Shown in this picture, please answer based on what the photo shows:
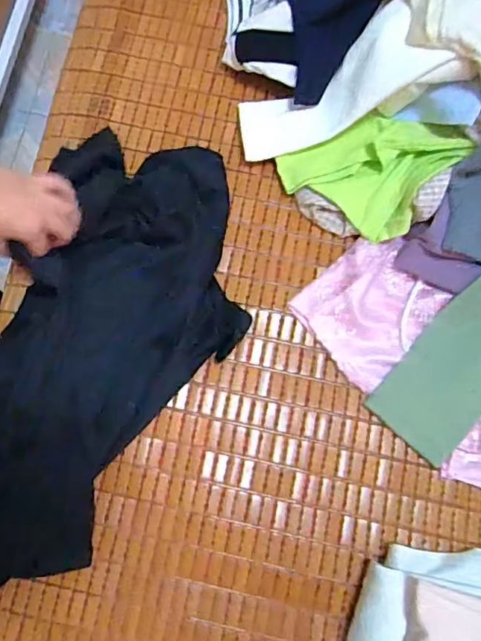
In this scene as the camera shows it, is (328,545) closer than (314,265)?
Yes

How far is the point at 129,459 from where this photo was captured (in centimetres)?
54.8

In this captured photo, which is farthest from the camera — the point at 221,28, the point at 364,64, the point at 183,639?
the point at 221,28

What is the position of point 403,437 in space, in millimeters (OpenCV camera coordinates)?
(169, 122, 584)

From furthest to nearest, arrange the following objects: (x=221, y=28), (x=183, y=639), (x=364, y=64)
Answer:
(x=221, y=28) > (x=364, y=64) > (x=183, y=639)

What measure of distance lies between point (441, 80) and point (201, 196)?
10.98 inches

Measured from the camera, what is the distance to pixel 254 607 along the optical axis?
53.7 cm

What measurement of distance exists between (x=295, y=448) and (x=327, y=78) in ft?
1.387

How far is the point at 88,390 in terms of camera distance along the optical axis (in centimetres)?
54.2

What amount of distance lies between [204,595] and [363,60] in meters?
0.594

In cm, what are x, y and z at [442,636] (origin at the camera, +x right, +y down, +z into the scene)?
(16.7, 26.6, 47.6)

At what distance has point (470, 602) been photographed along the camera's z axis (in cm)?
49.0

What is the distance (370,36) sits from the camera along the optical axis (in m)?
0.590

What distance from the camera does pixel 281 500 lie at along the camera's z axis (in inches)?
22.09

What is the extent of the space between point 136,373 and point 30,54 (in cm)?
99.7

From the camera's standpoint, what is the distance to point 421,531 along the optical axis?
567mm

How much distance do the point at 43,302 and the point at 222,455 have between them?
24.8cm

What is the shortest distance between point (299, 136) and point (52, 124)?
0.299 meters

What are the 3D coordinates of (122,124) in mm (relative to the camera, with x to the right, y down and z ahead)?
(-146, -240, 626)

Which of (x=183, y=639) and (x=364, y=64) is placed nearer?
(x=183, y=639)

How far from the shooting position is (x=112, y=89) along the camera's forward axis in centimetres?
63.2

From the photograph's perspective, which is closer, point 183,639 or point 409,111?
point 183,639

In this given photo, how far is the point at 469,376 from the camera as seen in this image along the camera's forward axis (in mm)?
589
